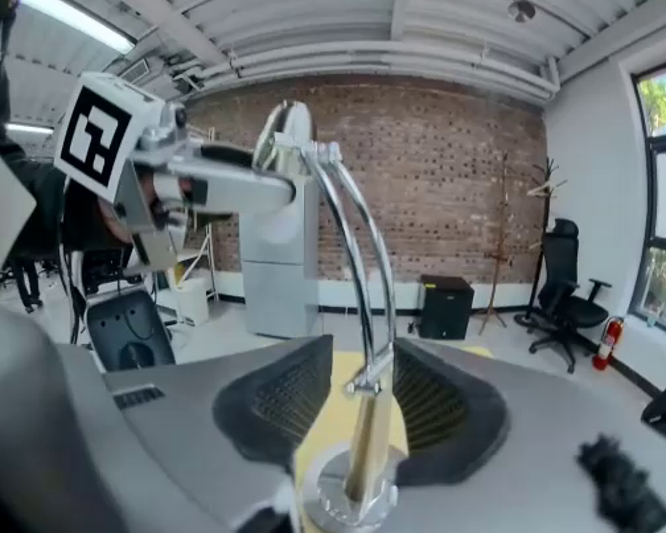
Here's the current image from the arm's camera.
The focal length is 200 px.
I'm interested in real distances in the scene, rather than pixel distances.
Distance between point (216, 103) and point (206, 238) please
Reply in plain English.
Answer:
The distance of point (216, 103) from point (206, 238) is about 1.64m.
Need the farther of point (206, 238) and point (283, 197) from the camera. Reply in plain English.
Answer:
Given point (206, 238) and point (283, 197), the farther one from the lens is point (206, 238).
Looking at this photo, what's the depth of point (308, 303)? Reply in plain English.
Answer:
Along the camera's viewing axis, point (308, 303) is 1.73m out.
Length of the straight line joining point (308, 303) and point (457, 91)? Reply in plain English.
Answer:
The vector from point (308, 303) to point (457, 91) has a length of 2.62m.
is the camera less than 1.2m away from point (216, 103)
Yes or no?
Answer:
No
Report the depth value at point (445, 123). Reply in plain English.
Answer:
From the viewpoint of this photo, point (445, 123) is 1.48m away.
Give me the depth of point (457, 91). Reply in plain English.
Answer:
Seen from the camera, point (457, 91) lies at a depth of 1.35m.
